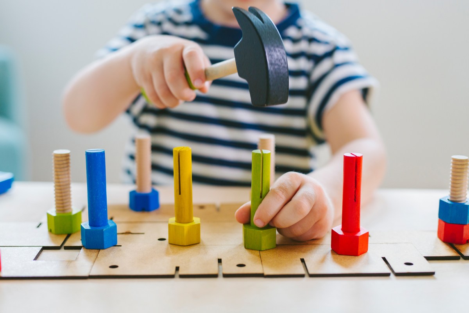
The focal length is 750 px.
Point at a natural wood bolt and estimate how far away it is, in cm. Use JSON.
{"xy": [61, 180], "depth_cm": 68.9}
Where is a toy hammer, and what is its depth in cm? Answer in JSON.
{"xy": [256, 60], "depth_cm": 59.1}
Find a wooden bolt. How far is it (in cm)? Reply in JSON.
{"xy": [183, 184], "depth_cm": 65.7}
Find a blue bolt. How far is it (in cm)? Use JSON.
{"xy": [97, 205], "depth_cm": 64.9}
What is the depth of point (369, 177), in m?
0.814
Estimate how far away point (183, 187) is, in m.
0.657
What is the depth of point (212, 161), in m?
0.991
